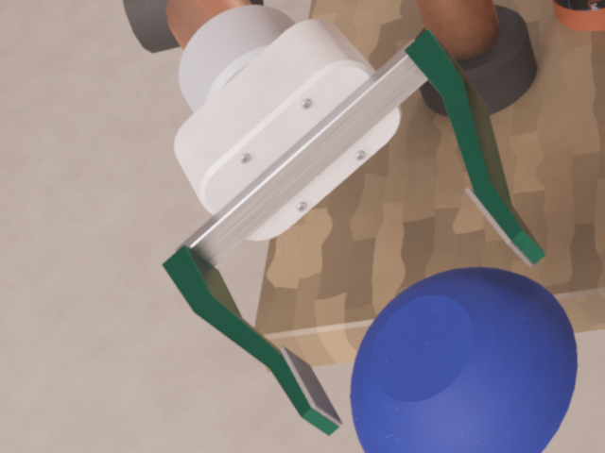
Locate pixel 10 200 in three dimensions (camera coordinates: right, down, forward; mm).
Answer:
(-432, -38, 2026)

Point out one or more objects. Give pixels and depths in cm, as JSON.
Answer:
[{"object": "bowl", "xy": [465, 367], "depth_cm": 46.2}]

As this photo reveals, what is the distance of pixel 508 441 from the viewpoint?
1.508 ft

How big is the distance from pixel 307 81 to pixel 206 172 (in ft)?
0.185

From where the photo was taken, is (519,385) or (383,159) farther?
(383,159)

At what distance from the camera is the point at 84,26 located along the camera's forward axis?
7.590 feet

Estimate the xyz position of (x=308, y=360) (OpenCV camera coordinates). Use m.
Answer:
(0.003, 0.070, 0.718)

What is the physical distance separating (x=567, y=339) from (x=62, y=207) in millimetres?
1562

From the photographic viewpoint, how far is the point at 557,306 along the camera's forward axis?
485 mm

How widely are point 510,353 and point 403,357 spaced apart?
39 mm

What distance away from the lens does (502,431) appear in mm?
459

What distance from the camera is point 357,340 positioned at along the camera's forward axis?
70.3 centimetres

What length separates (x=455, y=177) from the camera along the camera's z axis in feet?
2.453

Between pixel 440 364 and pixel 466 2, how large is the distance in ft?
1.049

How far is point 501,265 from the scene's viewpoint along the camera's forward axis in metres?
0.690

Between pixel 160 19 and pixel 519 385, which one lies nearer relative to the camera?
pixel 519 385

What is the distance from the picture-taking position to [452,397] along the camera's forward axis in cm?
46.1

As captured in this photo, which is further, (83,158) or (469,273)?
(83,158)
